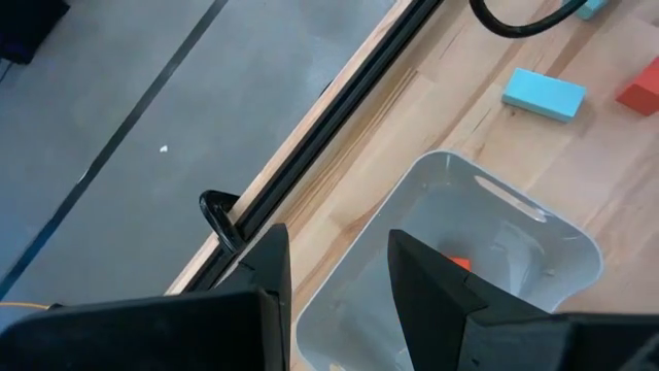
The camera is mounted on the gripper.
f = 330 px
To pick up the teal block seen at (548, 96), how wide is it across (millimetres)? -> roughly 33 millimetres
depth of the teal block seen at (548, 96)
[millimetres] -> roughly 294 millimetres
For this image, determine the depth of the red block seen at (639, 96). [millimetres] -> roughly 270 millimetres
